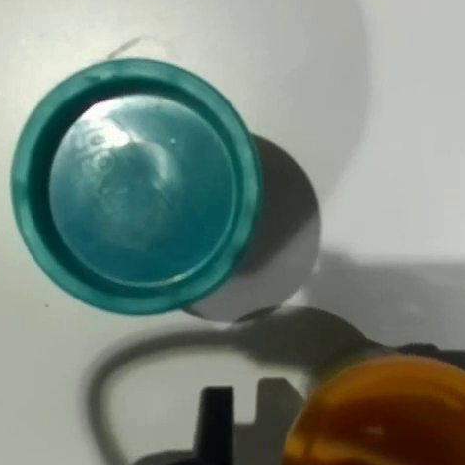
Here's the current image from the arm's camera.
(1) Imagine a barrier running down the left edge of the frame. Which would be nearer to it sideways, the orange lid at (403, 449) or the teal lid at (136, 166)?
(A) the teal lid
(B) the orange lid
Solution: A
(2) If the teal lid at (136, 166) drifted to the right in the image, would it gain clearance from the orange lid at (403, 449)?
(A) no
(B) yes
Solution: A
